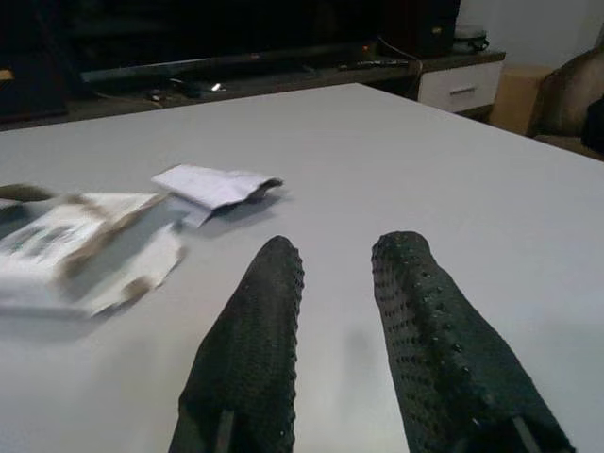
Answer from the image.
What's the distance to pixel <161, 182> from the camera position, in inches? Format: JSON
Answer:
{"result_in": 12.7}
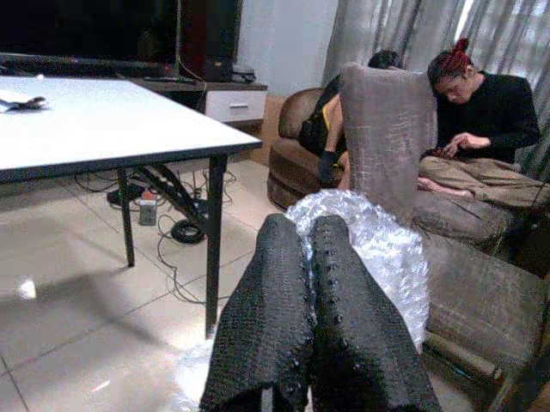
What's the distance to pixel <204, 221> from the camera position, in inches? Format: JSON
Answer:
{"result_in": 32.4}
